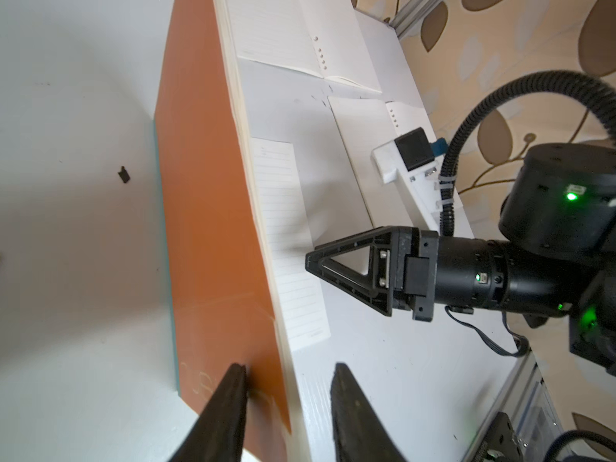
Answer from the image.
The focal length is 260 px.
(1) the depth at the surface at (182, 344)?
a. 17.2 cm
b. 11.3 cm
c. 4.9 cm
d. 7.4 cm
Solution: a.
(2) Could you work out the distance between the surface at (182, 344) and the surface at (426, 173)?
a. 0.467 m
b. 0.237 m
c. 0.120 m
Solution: b.
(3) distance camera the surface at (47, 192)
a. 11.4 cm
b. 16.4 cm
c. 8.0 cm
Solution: b.
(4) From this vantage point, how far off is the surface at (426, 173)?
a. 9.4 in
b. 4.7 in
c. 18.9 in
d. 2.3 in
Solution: a.
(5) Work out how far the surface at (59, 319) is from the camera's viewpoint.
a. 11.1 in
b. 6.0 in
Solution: b.
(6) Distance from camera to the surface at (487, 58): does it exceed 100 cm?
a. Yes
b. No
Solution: b.
